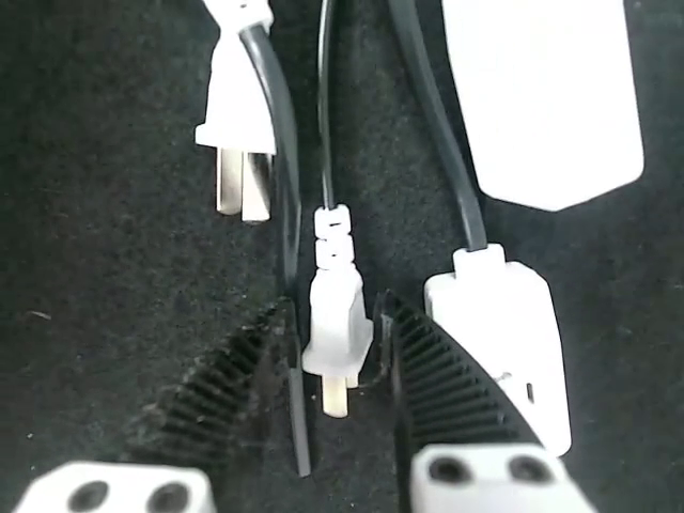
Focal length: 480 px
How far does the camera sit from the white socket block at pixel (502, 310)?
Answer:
11.7 centimetres
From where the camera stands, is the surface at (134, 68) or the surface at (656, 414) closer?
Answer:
the surface at (134, 68)
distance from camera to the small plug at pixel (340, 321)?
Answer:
11.7 centimetres
